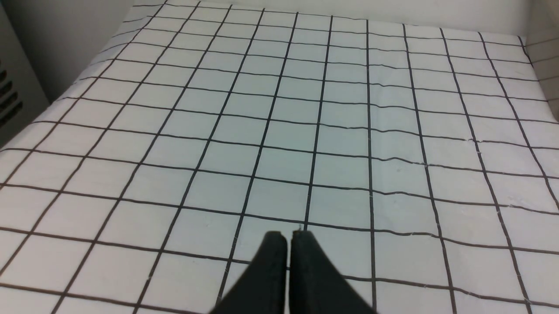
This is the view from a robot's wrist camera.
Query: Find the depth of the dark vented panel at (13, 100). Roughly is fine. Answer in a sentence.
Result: Relative to the camera, the dark vented panel at (13, 100) sits at a depth of 592 millimetres.
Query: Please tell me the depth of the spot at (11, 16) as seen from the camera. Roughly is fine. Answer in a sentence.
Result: Looking through the camera, the spot at (11, 16) is about 617 millimetres away.
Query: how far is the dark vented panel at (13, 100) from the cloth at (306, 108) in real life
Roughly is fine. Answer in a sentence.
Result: The segment joining the cloth at (306, 108) and the dark vented panel at (13, 100) has a length of 473 millimetres.
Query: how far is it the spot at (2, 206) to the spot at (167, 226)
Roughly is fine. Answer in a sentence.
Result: The direct distance between the spot at (2, 206) and the spot at (167, 226) works out to 123 millimetres.
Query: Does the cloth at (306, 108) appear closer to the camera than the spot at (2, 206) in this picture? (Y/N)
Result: N
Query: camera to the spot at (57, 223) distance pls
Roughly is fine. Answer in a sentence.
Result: The spot at (57, 223) has a depth from the camera of 278 millimetres.
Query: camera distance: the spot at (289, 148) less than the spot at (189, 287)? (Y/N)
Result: N
